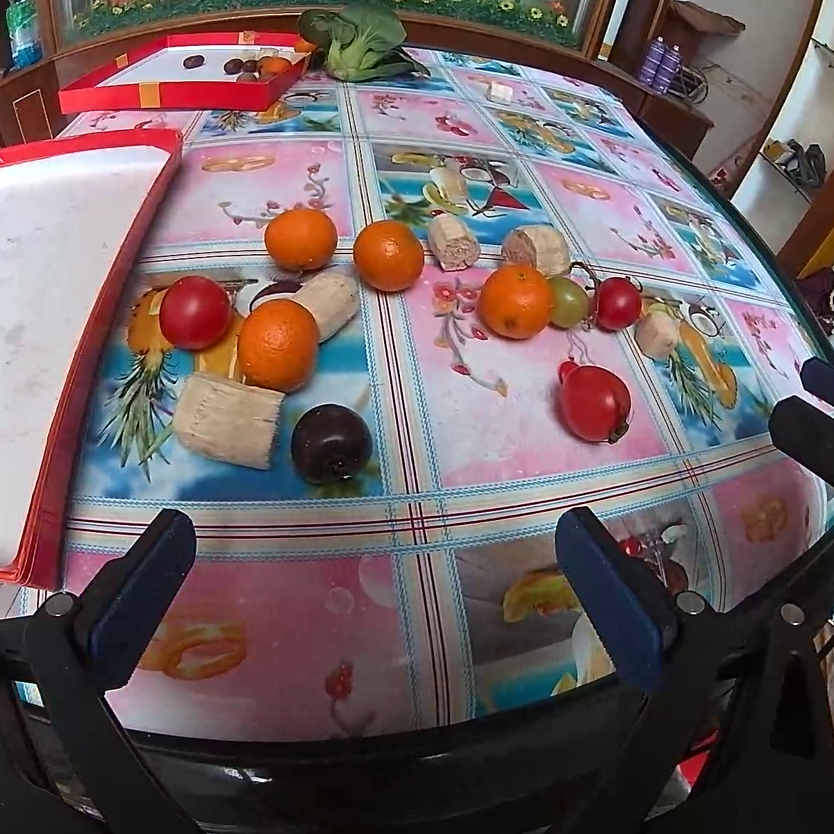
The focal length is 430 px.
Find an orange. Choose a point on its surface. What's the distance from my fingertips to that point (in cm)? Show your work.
Where the fingertips would meet: at (374, 498), depth: about 13.1 cm
Orange: at (278, 337), depth: about 15.0 cm
Forward = object depth - fingertip depth = 15.0 - 13.1 = 1.9 cm
Right of the fingertips: about -3.4 cm
Down from the fingertips: about -5.2 cm
Total distance = sqrt(forward^2 + right^2 + down^2) = sqrt(1.9^2 + (-3.4)^2 + (-5.2)^2) = 6.5 cm
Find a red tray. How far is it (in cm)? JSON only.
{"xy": [146, 92], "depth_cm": 30.3}
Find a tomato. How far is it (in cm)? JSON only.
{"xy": [196, 312], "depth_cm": 16.2}
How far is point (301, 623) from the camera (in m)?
0.12
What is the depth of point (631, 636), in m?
0.06
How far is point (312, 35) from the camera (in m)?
0.37
